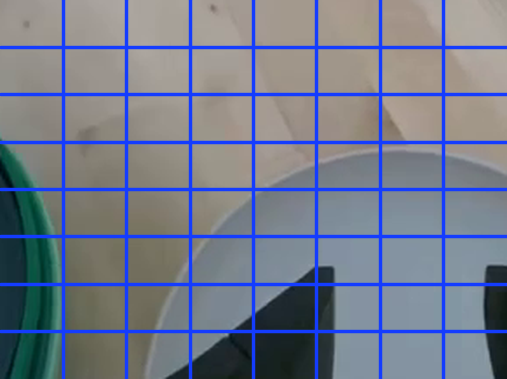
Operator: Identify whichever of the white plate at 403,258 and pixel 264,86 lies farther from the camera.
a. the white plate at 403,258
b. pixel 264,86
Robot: b
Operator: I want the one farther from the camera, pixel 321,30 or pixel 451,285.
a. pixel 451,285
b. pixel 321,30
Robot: b
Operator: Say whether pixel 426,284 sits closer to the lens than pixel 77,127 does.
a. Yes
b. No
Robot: a
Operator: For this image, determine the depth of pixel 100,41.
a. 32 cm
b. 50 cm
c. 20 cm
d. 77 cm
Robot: a
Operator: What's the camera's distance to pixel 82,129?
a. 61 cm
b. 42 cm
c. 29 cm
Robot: c
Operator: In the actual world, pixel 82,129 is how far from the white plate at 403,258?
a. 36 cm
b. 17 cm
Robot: b
